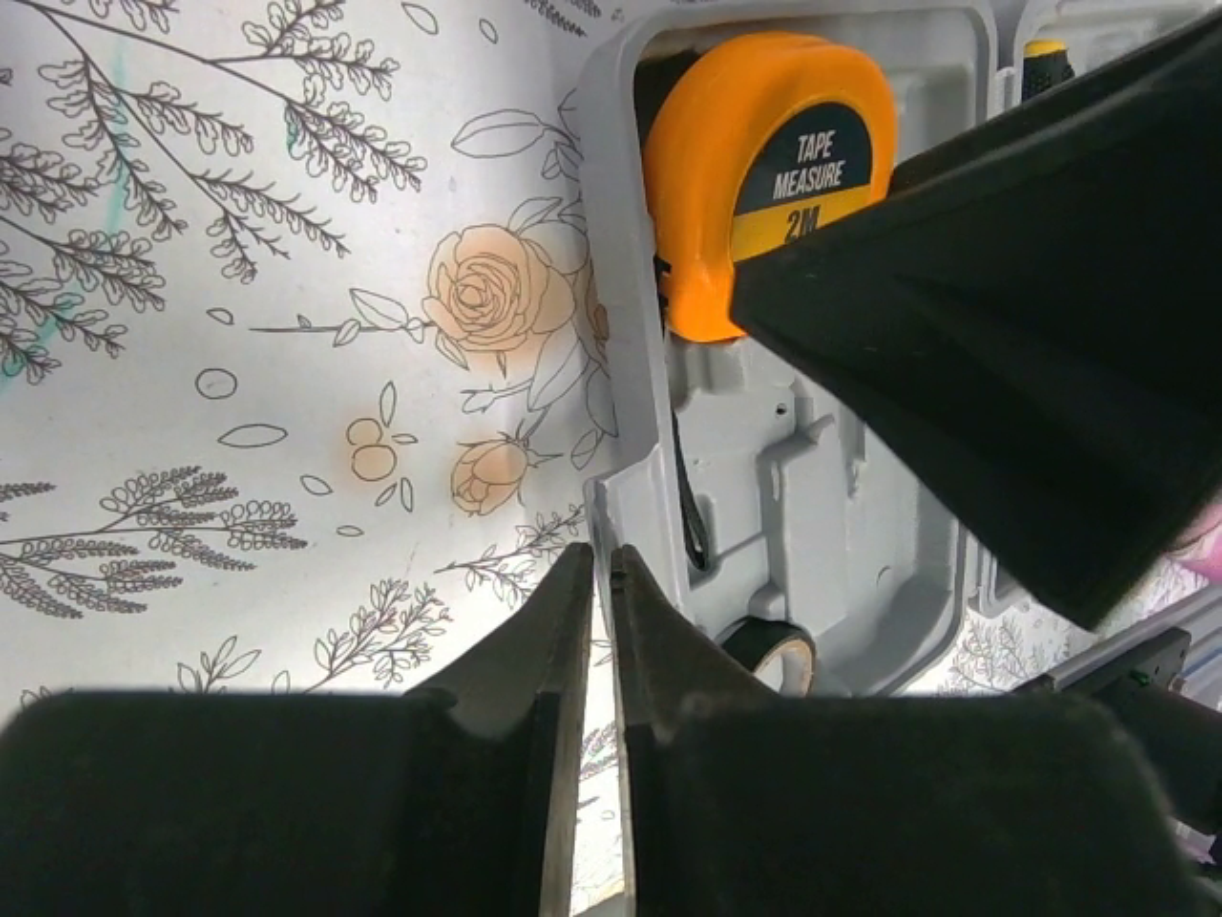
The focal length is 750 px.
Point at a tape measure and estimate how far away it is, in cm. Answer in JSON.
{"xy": [770, 144], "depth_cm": 13.8}
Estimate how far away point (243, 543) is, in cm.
13.8
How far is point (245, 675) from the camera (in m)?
0.14
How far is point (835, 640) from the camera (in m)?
0.24
